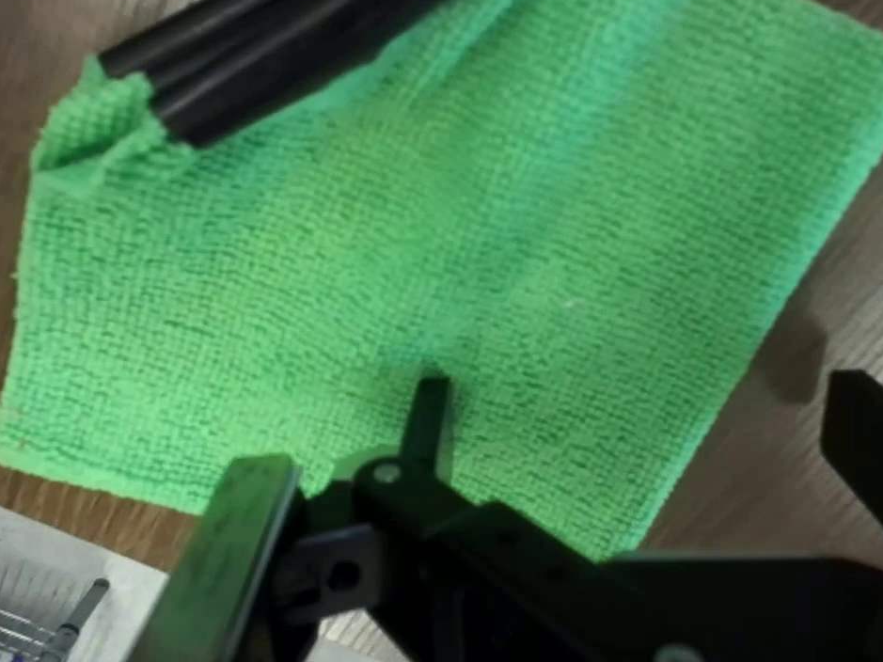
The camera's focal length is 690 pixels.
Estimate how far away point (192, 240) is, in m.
0.147
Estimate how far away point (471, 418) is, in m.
0.161
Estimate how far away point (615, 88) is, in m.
0.135
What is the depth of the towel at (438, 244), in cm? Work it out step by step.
Real size ≈ 16.0 cm
Endpoints: (29, 202), (797, 282)
Size in the image = √((797 − 29)² + (282 − 202)²) = 772 px
Distance = focal length × real size / size in the image = 690 × 16.0 / 772 = 14.3 cm
